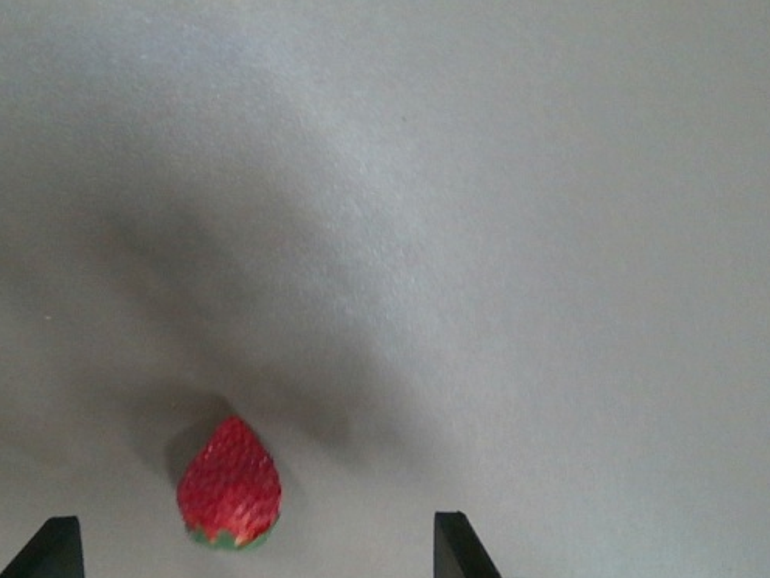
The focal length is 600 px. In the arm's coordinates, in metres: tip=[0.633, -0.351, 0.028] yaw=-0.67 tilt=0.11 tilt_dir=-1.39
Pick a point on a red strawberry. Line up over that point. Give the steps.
Red strawberry: pixel (230, 483)
Where the gripper would land: (258, 521)
Offset right in the picture ≈ -0.007 m
Offset up in the picture ≈ 0.011 m
Picture right, in the arm's axes = (cos(yaw), sin(yaw)) = (cos(-0.67), sin(-0.67)) = (0.784, -0.621)
Picture up, in the arm's axes = (-sin(yaw), cos(yaw)) = (0.621, 0.784)
Move = offset right * picture right + offset up * picture up = -0.007 * (0.784, -0.621) + 0.011 * (0.621, 0.784) = (0.001, 0.013) m
Goal = tip + move = (0.633, -0.351) + (0.001, 0.013) = (0.634, -0.338) m
Length of the move = sqrt(0.001^2 + 0.013^2) = 0.013 m
Lined up before the move (within 0.02 m)? 0.013 < 0.02, so yes
